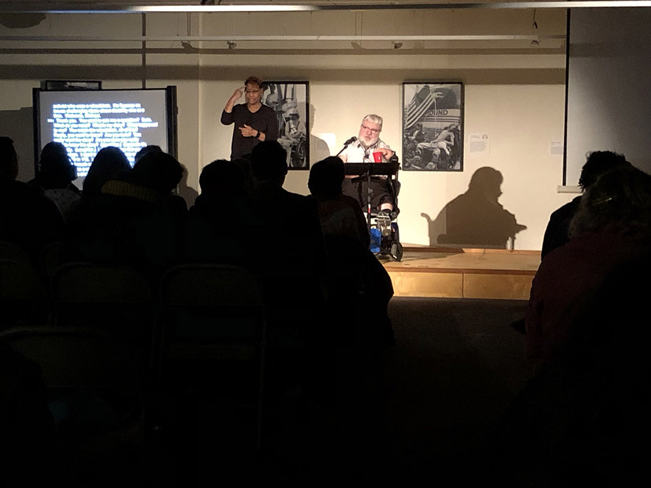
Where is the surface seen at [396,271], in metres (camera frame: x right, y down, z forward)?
(0.60, 0.23, 8.77)

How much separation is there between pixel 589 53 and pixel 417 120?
302 centimetres

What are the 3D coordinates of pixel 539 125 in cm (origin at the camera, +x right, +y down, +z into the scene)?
(228, -126, 1106)

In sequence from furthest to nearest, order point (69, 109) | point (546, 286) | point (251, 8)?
point (69, 109) → point (251, 8) → point (546, 286)

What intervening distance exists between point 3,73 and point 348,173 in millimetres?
4323

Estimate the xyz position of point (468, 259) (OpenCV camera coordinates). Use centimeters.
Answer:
(137, 15, 995)

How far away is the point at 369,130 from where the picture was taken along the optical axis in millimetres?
11157

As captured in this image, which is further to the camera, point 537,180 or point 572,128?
point 537,180

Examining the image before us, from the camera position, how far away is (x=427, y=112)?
36.6ft

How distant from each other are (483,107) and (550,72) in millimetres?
791

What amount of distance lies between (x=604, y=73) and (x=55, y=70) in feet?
19.8

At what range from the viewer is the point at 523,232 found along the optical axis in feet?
37.1

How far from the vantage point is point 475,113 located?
36.6ft

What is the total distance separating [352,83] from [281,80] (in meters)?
0.77

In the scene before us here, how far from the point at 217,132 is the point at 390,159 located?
2067 millimetres

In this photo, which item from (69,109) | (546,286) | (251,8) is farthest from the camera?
(69,109)

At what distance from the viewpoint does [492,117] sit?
1112cm

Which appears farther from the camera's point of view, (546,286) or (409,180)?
(409,180)

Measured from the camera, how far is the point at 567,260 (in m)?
2.98

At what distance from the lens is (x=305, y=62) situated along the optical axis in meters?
11.3

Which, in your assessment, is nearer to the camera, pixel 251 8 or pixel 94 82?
pixel 251 8

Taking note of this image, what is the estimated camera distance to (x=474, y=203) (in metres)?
11.3

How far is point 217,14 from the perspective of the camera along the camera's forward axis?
37.1 feet
